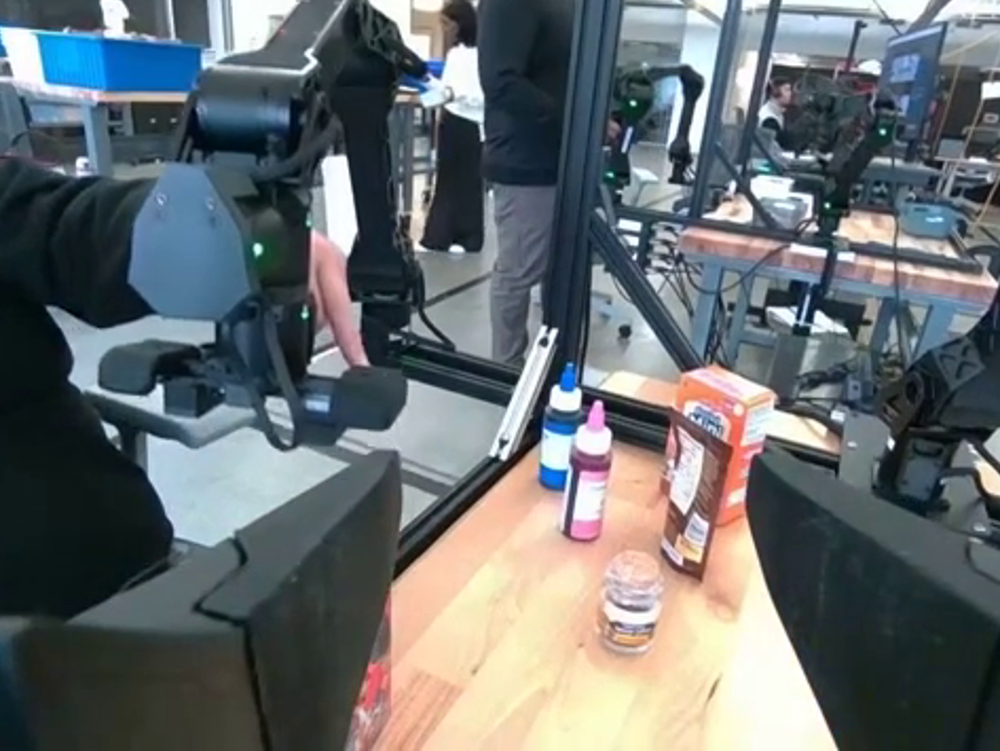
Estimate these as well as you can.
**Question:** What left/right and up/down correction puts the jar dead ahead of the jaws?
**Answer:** Needs 6.6 cm to the right and 23.3 cm down to point at the jar.

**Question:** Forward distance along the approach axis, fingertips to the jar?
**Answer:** Estimated 27.1 cm.

